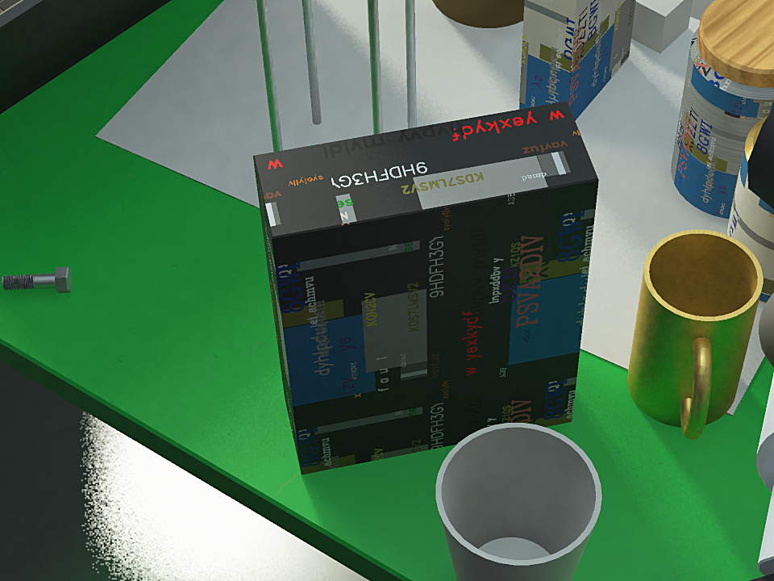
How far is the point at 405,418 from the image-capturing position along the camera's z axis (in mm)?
949

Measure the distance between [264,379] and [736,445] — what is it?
0.290m

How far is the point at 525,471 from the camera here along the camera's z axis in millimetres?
897

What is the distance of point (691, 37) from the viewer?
119.5 cm

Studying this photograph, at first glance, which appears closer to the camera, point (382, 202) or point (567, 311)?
point (382, 202)

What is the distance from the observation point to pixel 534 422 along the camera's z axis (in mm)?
981

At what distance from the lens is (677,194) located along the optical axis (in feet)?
3.612

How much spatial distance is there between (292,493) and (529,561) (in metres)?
0.192

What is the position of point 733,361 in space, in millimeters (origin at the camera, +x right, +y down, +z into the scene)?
(199, 41, 942)

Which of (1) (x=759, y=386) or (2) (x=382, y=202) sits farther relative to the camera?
(1) (x=759, y=386)

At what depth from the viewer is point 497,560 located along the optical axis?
823 mm

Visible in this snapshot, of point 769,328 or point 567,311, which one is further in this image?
point 769,328

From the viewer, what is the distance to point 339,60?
119.0cm

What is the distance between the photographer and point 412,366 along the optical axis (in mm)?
910

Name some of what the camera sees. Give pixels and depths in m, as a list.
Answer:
- bolt (40, 281): 1.055 m
- mug (691, 340): 0.917 m

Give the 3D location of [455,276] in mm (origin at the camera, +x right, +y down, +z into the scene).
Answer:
(36, -7, 856)

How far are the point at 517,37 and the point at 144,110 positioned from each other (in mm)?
276

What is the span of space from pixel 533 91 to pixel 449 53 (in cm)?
9.1
